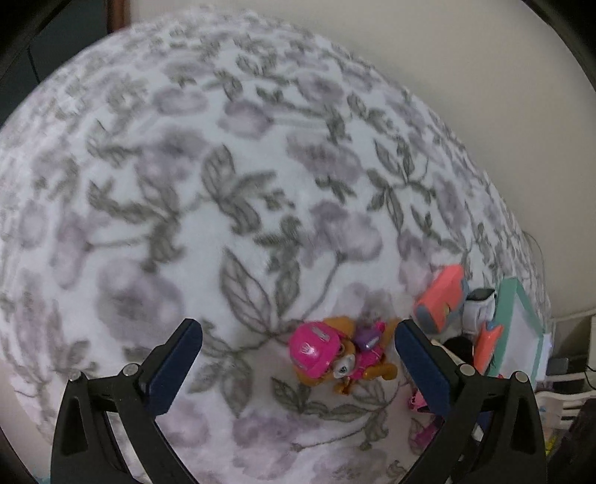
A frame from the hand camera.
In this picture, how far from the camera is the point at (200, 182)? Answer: About 156 millimeters.
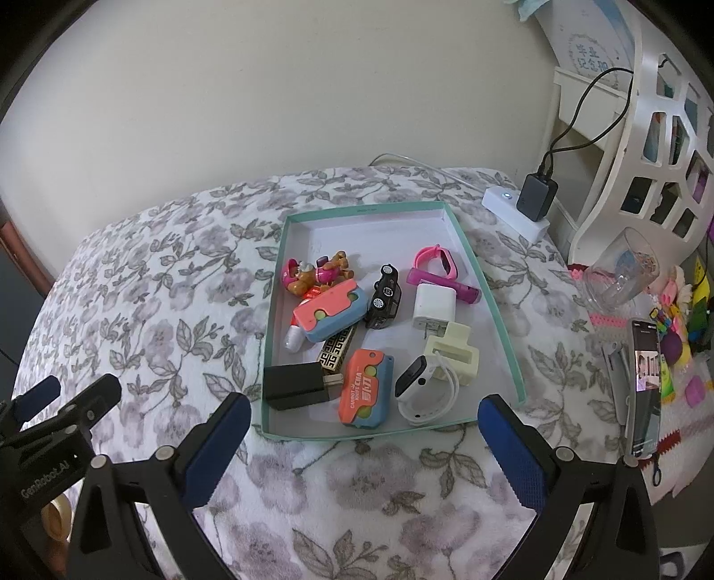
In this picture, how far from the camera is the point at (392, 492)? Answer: About 197 millimeters.
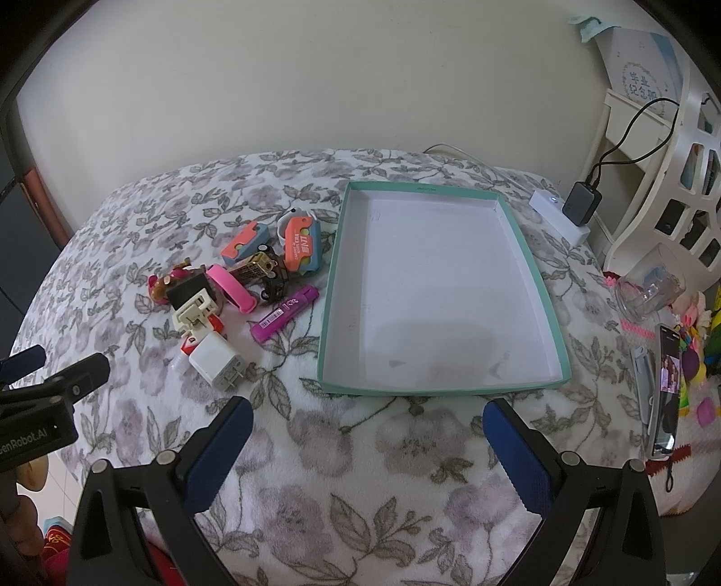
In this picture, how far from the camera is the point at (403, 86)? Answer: About 399 millimeters.
